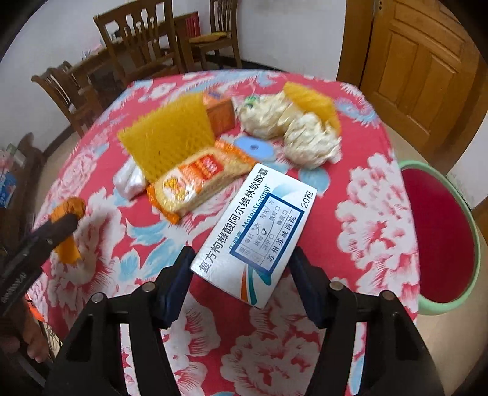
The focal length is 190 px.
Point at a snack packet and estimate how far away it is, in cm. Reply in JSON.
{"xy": [210, 169], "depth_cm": 16.3}
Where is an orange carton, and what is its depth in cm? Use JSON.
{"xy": [219, 106], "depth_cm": 19.0}
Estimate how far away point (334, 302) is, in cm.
6.6
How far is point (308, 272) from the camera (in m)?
0.09
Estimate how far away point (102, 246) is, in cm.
15.6
